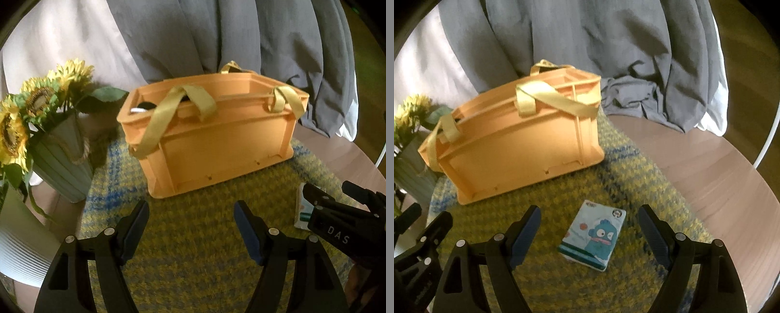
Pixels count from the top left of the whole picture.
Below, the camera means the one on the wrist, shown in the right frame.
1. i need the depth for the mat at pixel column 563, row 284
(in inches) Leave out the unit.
4.8
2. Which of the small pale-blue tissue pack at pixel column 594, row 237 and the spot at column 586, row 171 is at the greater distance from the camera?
spot at column 586, row 171
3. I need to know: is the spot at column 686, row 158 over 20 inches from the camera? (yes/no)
No.
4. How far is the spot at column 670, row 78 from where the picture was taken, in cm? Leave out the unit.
28.4
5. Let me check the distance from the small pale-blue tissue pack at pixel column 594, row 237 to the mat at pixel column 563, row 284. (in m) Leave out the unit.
0.069
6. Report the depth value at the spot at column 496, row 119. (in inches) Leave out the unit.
5.6
